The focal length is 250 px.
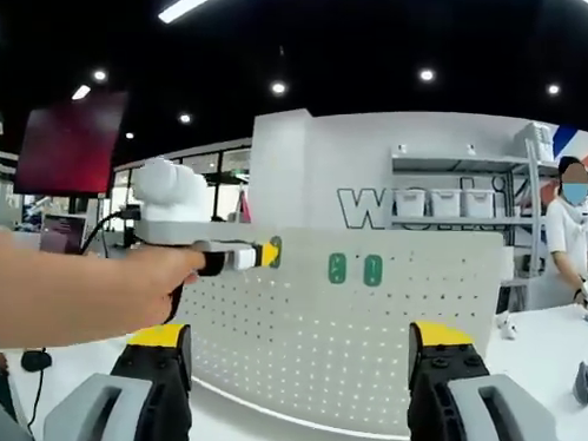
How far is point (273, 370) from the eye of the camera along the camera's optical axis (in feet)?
1.25

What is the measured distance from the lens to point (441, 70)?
2.15 metres

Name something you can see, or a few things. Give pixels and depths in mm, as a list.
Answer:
- upright white perforated pegboard (389, 343): 311 mm

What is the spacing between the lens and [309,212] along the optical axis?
115.13 inches

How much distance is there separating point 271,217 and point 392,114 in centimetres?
190.8

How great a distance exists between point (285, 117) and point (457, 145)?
210.3cm

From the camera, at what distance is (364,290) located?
13.06 inches

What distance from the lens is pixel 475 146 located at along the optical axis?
2.22 metres

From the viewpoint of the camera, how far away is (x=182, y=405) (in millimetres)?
65

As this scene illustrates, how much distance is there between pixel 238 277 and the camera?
417 mm

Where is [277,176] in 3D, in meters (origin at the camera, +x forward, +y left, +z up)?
(2.855, 0.192, 0.511)

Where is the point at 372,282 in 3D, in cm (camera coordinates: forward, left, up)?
(32.8, -10.9, -8.7)

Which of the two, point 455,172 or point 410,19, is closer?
point 410,19

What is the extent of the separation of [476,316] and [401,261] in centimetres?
14.7

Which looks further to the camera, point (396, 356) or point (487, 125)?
point (487, 125)

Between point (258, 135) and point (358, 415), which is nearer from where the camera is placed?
point (358, 415)

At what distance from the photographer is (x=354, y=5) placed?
5.193ft

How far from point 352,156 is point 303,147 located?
589 millimetres
